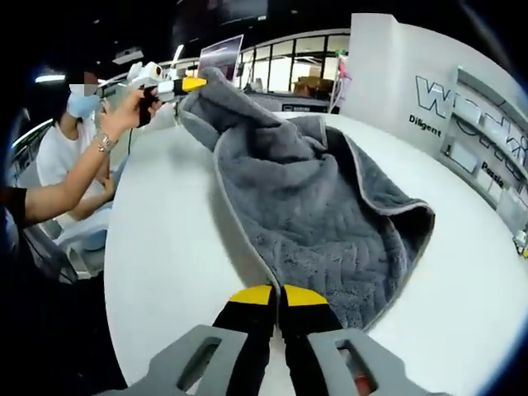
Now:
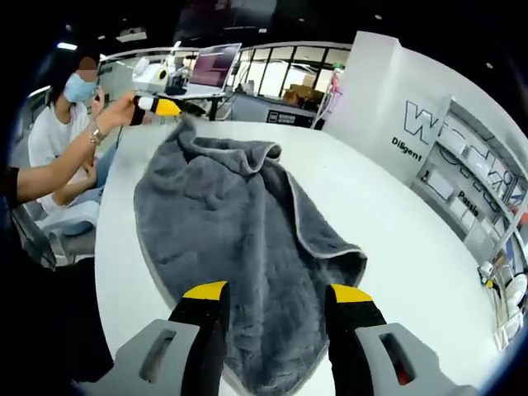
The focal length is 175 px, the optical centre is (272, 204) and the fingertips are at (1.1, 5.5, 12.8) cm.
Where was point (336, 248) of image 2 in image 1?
[402, 204]
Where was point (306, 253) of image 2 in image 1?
[371, 211]
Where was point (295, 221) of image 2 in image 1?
[358, 181]
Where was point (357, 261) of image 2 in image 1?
[425, 218]
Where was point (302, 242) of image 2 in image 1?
[366, 200]
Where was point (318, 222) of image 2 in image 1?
[381, 181]
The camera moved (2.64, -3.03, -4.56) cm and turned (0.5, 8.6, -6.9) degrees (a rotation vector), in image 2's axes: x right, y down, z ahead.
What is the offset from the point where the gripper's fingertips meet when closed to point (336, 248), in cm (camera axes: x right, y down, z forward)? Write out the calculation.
Match in image 1: (402, 204)
Lens distortion: too large to triangulate
Depth by eye ≈ 22.4 cm
Right of the camera ≈ 8.7 cm
Down from the camera ≈ 5.9 cm
Offset = (right, down, depth) - fingertips = (8.7, 5.9, 22.4) - (1.1, 5.5, 12.8) = (7.6, 0.4, 9.6) cm
Would the fingertips close on that exact spot? no
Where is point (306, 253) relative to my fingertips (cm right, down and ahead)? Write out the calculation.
Match in image 1: (371, 211)
Lens distortion: too large to triangulate
Depth by eye ≈ 23.7 cm
Right of the camera ≈ 4.7 cm
Down from the camera ≈ 6.9 cm
Offset = (right, down, depth) - fingertips = (4.7, 6.9, 23.7) - (1.1, 5.5, 12.8) = (3.6, 1.4, 10.9) cm
Would the fingertips close on that exact spot? no
